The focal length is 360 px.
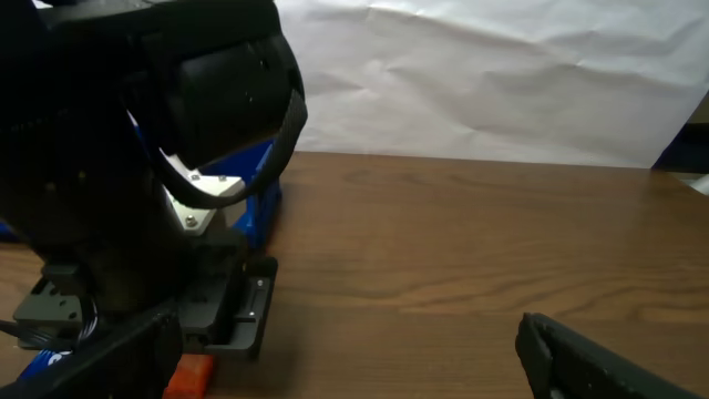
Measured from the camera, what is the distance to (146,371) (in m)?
0.083

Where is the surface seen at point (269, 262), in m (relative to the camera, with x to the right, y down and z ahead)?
(-0.051, 0.036, 0.223)

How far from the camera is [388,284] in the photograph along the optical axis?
1.160ft

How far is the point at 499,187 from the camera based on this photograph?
0.540 m

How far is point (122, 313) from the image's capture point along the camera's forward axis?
166 mm

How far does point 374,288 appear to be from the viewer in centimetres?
34.8

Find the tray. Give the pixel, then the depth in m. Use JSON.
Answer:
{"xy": [257, 211], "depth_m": 0.358}

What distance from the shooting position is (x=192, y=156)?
14.1cm

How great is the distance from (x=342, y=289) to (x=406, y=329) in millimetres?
71

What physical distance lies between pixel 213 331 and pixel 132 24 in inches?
5.10

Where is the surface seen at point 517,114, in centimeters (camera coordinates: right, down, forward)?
(26.4, -14.1, 57.6)

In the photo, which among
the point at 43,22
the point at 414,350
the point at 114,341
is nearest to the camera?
the point at 114,341

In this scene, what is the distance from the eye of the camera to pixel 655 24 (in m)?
0.510

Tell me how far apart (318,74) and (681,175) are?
24.84 inches

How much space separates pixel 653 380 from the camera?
6.3 centimetres

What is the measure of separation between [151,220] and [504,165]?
0.574 metres

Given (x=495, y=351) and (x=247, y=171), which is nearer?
(x=495, y=351)
